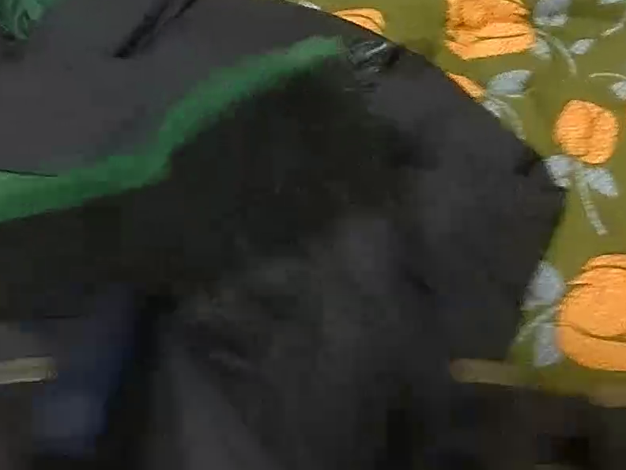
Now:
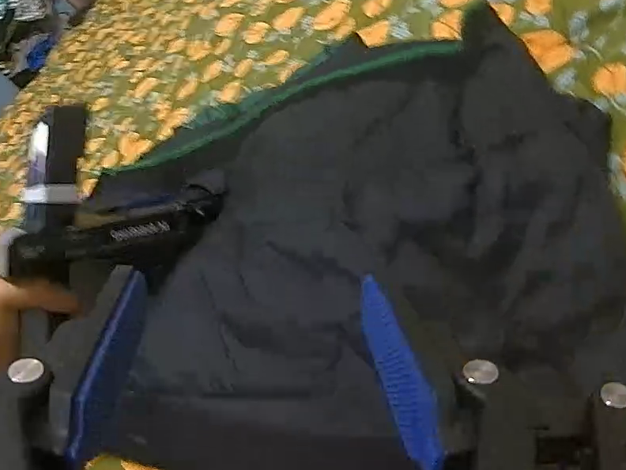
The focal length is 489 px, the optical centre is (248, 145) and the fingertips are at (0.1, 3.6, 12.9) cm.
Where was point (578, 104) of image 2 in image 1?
[519, 154]
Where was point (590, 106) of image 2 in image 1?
[538, 166]
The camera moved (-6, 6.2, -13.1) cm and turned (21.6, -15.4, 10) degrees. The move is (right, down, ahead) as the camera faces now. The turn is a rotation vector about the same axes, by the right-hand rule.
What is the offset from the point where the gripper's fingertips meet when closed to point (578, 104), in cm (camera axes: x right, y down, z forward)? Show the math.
In image 1: (519, 154)
Lens distortion: too large to triangulate
Estimated depth: about 23.7 cm
Right of the camera: about 19.3 cm
Down from the camera: about -2.5 cm
Offset = (right, down, depth) - fingertips = (19.3, -2.5, 23.7) - (0.1, 3.6, 12.9) = (19.2, -6.1, 10.8) cm
Between the fingers? no
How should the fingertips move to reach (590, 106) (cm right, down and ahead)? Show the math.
In image 1: (538, 166)
Lens distortion: too large to triangulate
Estimated depth: about 23.2 cm
Right of the camera: about 19.9 cm
Down from the camera: about -2.3 cm
Offset = (right, down, depth) - fingertips = (19.9, -2.3, 23.2) - (0.1, 3.6, 12.9) = (19.8, -5.9, 10.3) cm
Between the fingers? no
